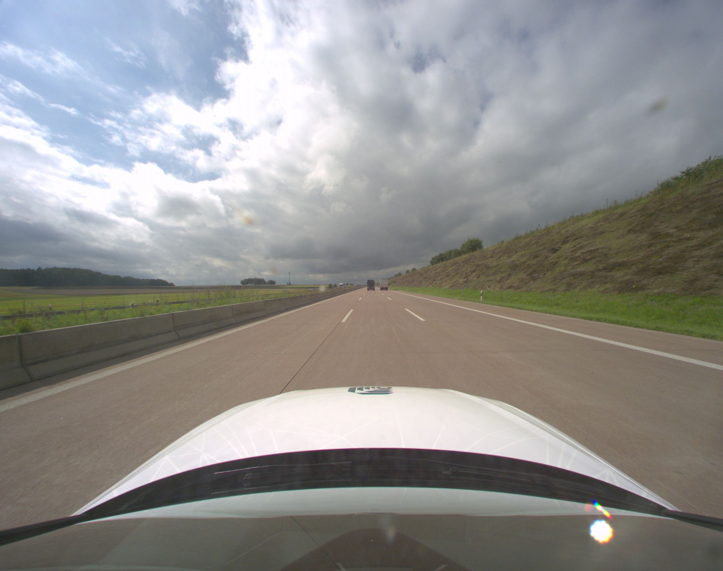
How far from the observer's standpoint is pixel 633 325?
370 inches

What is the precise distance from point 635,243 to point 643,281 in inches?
260

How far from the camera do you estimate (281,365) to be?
5206 mm

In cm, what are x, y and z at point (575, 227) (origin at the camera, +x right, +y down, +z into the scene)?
(2450, -652, 3173)

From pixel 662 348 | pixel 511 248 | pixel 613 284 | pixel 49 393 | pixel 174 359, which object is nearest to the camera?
pixel 49 393

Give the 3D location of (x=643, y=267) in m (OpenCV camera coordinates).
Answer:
(16.31, -0.96, 15.96)

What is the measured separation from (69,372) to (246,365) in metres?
3.22

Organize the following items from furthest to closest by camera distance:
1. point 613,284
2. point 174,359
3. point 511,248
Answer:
point 511,248 > point 613,284 > point 174,359

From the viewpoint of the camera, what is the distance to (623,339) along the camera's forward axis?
7.18 meters

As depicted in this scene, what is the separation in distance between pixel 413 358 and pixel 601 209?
3720cm

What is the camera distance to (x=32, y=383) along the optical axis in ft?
14.8

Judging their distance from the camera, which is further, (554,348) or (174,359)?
(554,348)

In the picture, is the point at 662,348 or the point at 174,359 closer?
the point at 174,359

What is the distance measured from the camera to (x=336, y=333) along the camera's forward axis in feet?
28.3

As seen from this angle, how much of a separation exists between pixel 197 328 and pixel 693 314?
61.2 feet

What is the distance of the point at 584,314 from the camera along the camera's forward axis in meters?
12.0

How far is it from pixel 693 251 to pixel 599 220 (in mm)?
16461

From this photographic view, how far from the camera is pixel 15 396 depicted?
3.93 meters

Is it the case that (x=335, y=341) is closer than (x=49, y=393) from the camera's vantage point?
No

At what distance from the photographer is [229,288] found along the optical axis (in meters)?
14.7

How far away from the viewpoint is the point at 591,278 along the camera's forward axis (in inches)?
741

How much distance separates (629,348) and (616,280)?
14.3 meters

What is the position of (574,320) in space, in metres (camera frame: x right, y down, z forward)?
(8.47, 1.46, 11.03)
